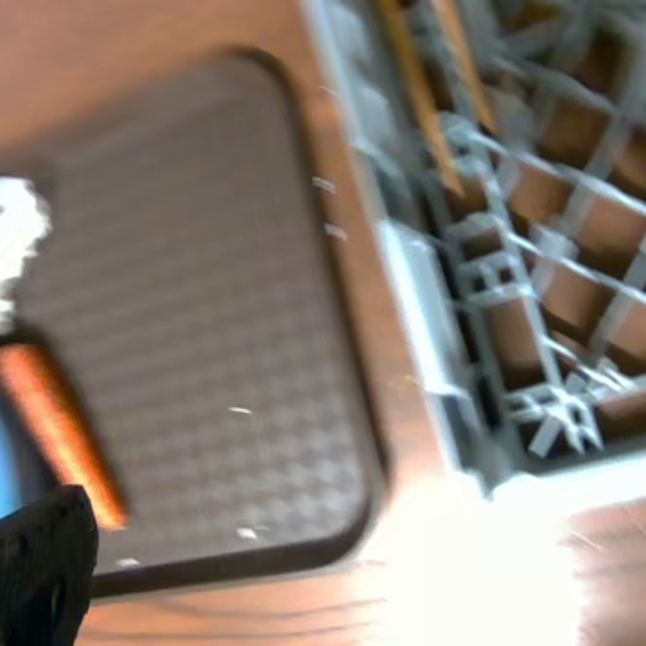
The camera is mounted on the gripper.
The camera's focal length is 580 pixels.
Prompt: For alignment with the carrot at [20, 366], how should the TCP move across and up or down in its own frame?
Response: 8.6 in to the left; 4.3 in down.

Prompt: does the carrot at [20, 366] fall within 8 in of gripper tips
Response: No.

